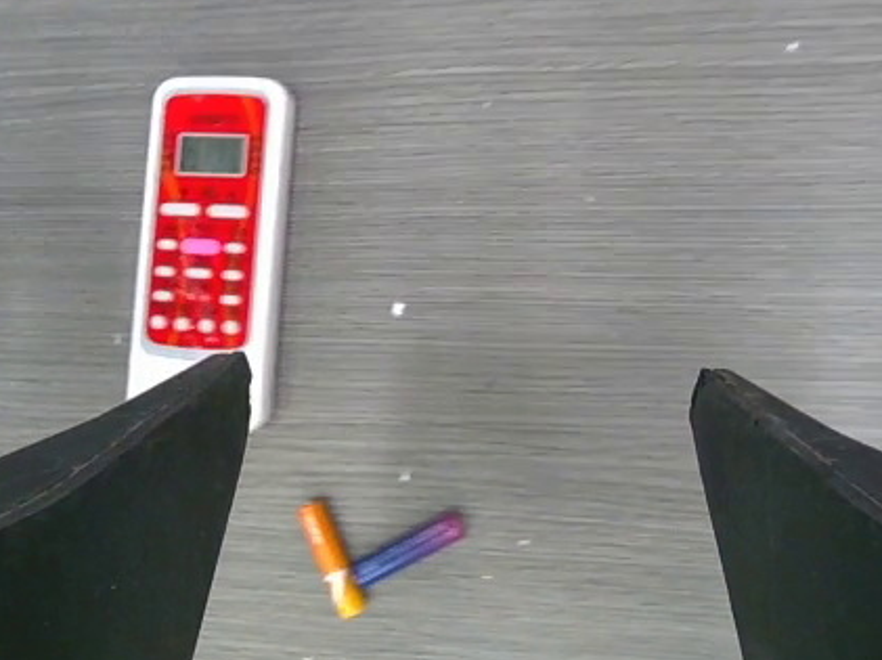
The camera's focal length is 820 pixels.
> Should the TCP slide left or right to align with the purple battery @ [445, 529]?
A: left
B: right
A: left
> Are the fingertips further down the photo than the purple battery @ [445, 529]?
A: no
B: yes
A: no
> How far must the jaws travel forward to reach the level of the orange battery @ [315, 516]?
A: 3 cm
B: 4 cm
B: 4 cm
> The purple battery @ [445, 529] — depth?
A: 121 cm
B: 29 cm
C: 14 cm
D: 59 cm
B: 29 cm
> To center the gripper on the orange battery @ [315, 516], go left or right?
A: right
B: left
B: left
